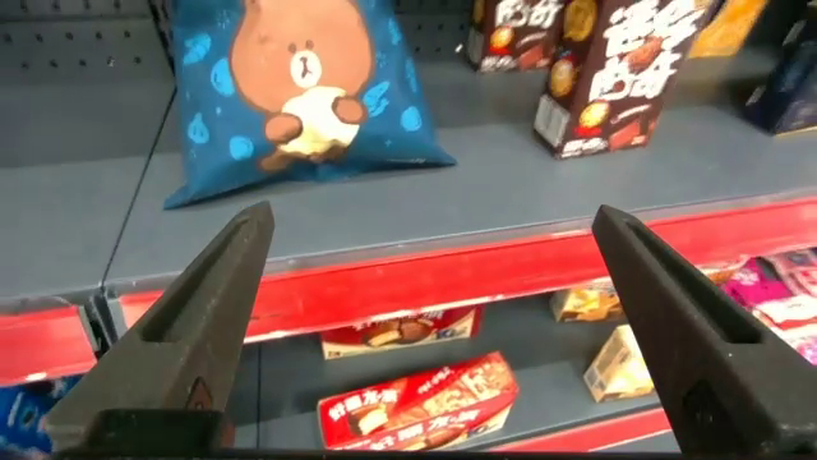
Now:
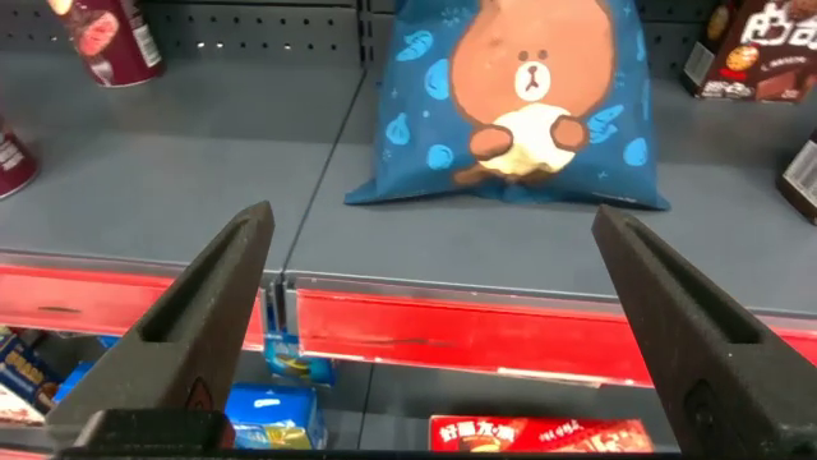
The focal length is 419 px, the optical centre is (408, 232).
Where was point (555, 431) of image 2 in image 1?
[431, 381]
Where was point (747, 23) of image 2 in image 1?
[497, 9]
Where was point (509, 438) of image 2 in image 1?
[393, 399]
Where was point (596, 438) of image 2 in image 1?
[465, 377]
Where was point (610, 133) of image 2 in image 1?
[385, 106]
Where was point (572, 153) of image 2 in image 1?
[356, 127]
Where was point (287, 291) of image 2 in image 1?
[110, 302]
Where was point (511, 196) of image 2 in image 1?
[323, 174]
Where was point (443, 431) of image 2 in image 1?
[332, 411]
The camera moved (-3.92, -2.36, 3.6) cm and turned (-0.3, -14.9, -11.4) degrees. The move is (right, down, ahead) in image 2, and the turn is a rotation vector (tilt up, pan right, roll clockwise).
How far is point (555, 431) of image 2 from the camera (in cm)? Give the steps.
In image 1: (431, 381)
Lens distortion: small
Corrected for the turn = (431, 381) rotated by (0.3, 14.9, 11.4) degrees = (512, 397)
Parallax in x = 512 - 555 = -43 px
Pixels from centre = 512 - 408 = 104 px
Depth = (focal length * move right - pixels from centre * move ahead) / parallax = (419 * (-3.92) - 104 * 3.6) / (-43) = (-1642.48 - 374.4) / (-43) = -2016.88 / (-43) = 46.9 cm
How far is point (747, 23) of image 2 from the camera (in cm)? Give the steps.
In image 1: (497, 9)
Lens distortion: small
Corrected for the turn = (497, 9) rotated by (0.3, 14.9, 11.4) degrees = (670, 17)
Parallax in x = 670 - 747 = -77 px
Pixels from centre = 670 - 408 = 262 px
Depth = (focal length * move right - pixels from centre * move ahead) / parallax = (419 * (-3.92) - 262 * 3.6) / (-77) = (-1642.48 - 943.2) / (-77) = -2585.68 / (-77) = 33.6 cm
